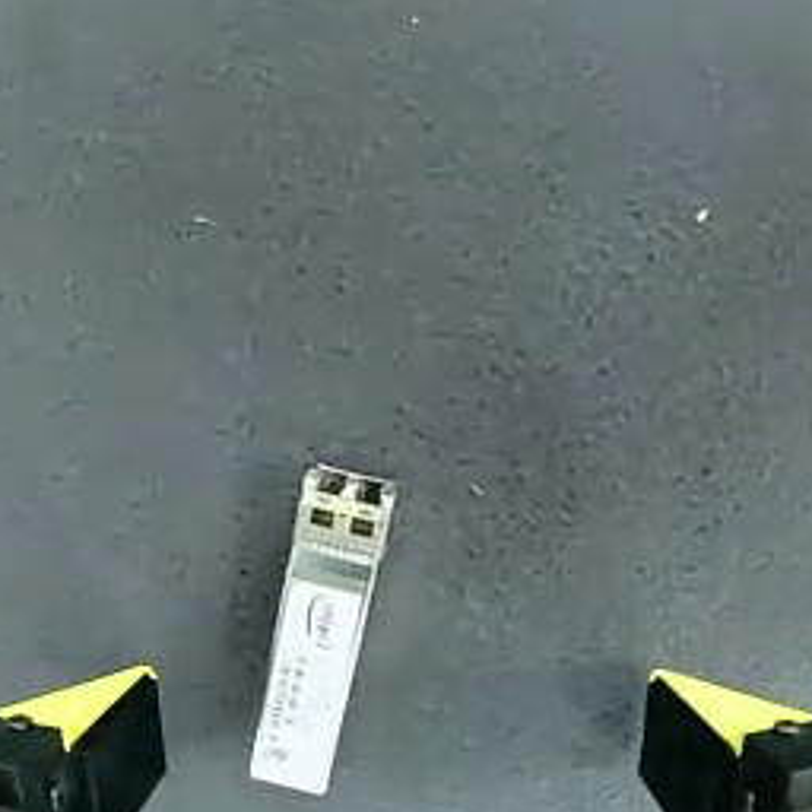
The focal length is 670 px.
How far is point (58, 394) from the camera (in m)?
0.11
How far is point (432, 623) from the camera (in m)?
0.11
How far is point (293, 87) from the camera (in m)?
0.11
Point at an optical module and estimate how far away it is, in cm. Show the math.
Location: (318, 680)
Edges: (277, 621), (361, 638)
Apparent span = √((361 - 277)² + (638 - 621)²) = 86 px
Physical span ≈ 1.4 cm
Depth = focal length · physical span / apparent span = 670 · 1.4 / 86 = 10.9 cm
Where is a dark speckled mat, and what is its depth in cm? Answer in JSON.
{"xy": [372, 137], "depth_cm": 10.8}
